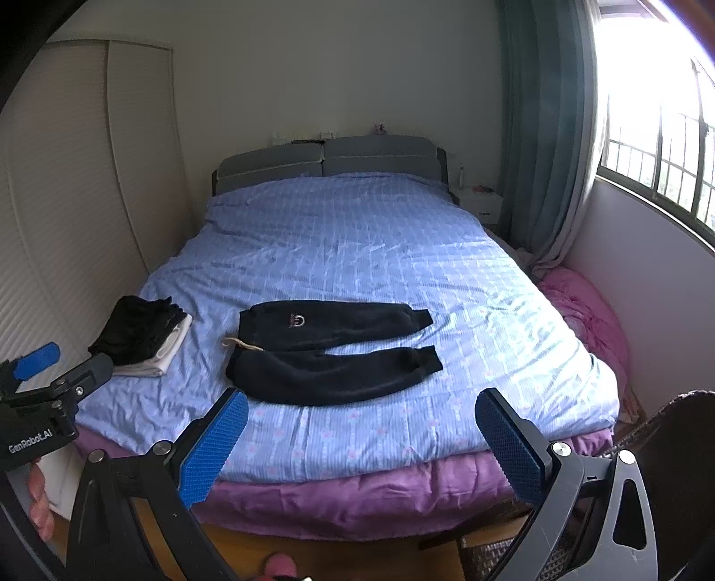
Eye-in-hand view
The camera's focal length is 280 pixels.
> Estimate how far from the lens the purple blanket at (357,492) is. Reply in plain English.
Approximately 45 cm.
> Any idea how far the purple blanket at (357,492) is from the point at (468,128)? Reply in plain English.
Estimated: 259 cm.
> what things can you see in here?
there's a bed with a headboard, black pants, a folded stack of clothes, a curtain, a window, a nightstand, a closet and some gripper parts.
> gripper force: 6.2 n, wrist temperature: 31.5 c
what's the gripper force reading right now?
6.2 n
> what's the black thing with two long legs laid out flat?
it's a pair of black pants with a drawstring.
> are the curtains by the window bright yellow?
no, they're blue-grey
